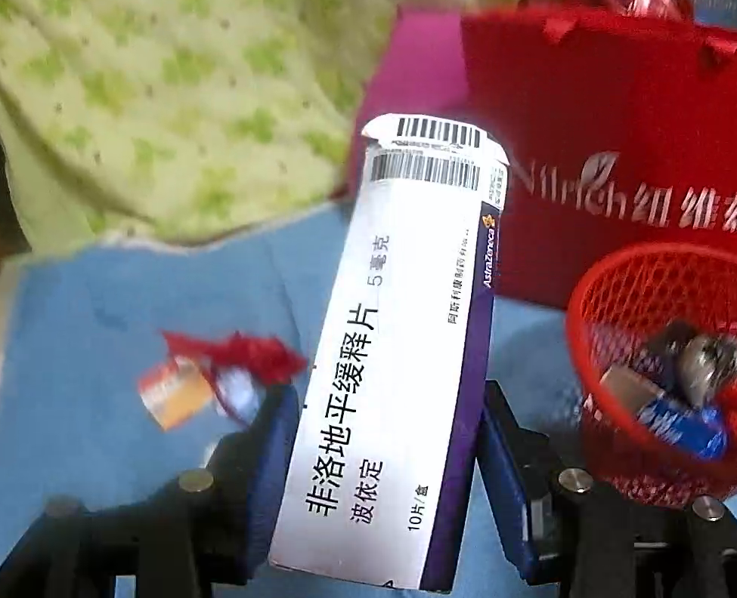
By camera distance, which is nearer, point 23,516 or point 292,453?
point 292,453

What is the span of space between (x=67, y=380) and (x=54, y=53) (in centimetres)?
79.2

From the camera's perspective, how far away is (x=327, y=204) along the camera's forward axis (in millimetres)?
917

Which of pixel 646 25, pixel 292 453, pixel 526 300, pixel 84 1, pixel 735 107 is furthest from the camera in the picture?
pixel 84 1

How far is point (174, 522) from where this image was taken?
67 mm

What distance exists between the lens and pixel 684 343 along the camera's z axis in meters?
0.305

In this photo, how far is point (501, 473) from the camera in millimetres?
87

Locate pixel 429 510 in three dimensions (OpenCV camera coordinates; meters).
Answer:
(0.013, 0.047, 0.095)

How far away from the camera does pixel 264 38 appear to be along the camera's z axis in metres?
0.930

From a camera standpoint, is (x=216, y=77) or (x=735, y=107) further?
(x=216, y=77)

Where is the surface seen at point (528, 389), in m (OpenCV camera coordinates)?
(0.156, 0.090, 0.430)

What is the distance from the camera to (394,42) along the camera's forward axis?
2.232ft

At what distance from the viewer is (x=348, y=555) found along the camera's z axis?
92mm

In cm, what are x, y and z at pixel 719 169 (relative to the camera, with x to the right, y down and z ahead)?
(29.5, -10.4, 29.5)

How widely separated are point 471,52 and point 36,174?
1.082 m

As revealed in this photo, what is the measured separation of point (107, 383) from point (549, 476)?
2.037ft

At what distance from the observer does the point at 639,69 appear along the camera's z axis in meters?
0.274

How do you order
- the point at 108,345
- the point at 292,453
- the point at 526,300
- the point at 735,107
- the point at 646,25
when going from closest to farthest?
the point at 292,453
the point at 735,107
the point at 646,25
the point at 526,300
the point at 108,345

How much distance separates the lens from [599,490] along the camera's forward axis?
0.073m

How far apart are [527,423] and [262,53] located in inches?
37.73

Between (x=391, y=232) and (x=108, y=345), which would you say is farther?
(x=108, y=345)

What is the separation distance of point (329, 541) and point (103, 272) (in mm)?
779

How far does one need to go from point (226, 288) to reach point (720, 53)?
68.1cm
